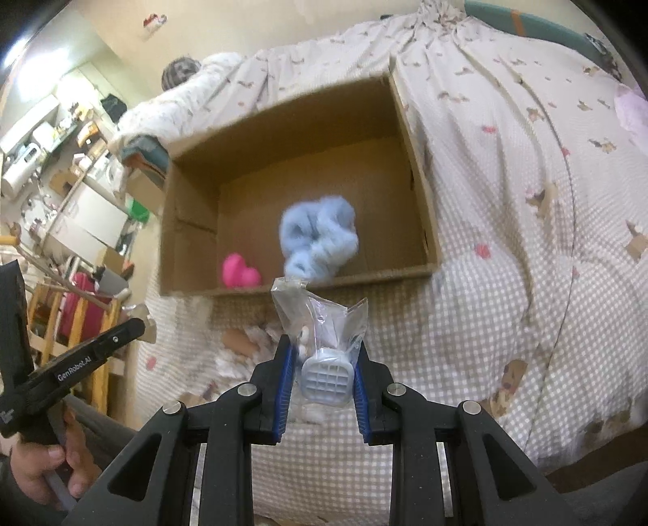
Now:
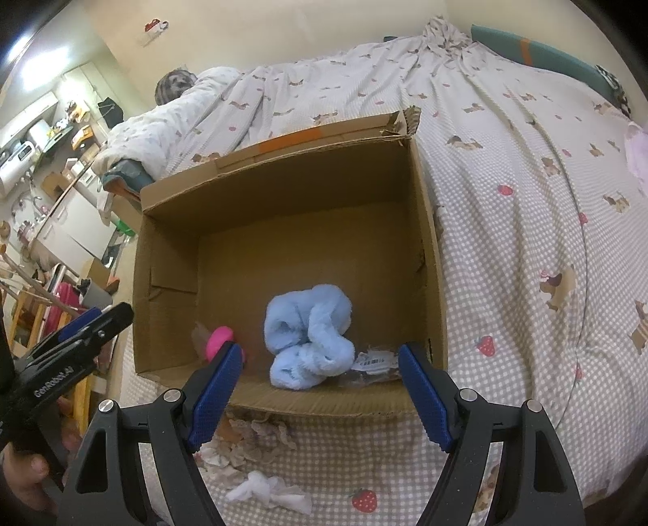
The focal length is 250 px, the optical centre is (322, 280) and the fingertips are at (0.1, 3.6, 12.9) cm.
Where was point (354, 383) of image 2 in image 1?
[359, 270]
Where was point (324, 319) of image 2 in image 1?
[330, 215]
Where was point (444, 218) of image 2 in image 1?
[435, 152]
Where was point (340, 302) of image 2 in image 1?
[344, 205]
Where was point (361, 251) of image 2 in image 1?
[361, 176]
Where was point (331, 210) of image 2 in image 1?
[334, 148]
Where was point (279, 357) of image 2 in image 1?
[292, 256]
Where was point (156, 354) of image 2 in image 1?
[180, 277]
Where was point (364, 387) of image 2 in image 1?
[368, 269]
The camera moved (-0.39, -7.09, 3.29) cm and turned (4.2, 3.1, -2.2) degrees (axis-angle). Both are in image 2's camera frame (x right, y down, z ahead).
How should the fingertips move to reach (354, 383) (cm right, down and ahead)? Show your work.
In image 1: (359, 270)
Lens distortion: too large to triangulate
Estimated depth: about 19.3 cm
Right of the camera: about 2.7 cm
Down from the camera: about 8.6 cm
From the fingertips = (right, down, depth) - fingertips = (2.7, 8.6, 19.3) - (0.1, 3.6, 12.9) = (2.6, 5.0, 6.4) cm
Would closing now pinch that exact spot? no
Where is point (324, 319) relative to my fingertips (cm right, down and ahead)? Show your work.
In image 1: (330, 215)
Lens distortion: small
With the camera's turn undone = (330, 215) rotated by (-4.2, -3.1, 2.2) degrees = (319, 234)
Parallax in y = 234 - 319 = -85 px
Pixels from centre = 234 - 280 = -46 px
Depth = (focal length * move down - pixels from centre * move ahead) / parallax = (250 * (-7.09) - (-46) * 3.29) / (-85) = (-1772.5 - (-151.34)) / (-85) = -1621.16 / (-85) = 19.1 cm
Right of the camera = (x - centre x) * depth / focal length = (324 - 322) * 19.1 / 250 = 0.2 cm
Down from the camera = (y - centre y) * depth / focal length = (319 - 280) * 19.1 / 250 = 3.0 cm
From the fingertips = (right, down, depth) - fingertips = (0.2, 3.0, 19.1) - (0.1, 3.6, 12.9) = (0.1, -0.6, 6.2) cm
Would closing now pinch that exact spot? no
